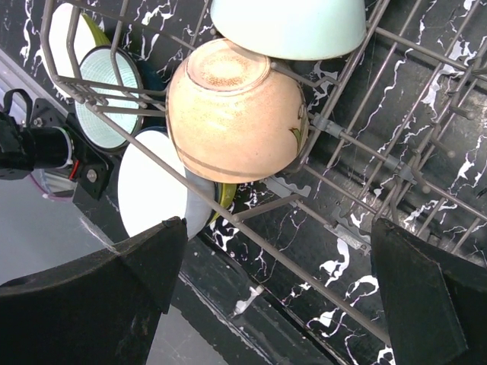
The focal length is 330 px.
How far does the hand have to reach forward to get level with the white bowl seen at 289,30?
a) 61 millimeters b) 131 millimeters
b) 131 millimeters
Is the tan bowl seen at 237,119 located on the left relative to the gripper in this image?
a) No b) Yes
b) Yes
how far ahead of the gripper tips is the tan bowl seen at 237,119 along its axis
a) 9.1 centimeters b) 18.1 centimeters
a) 9.1 centimeters
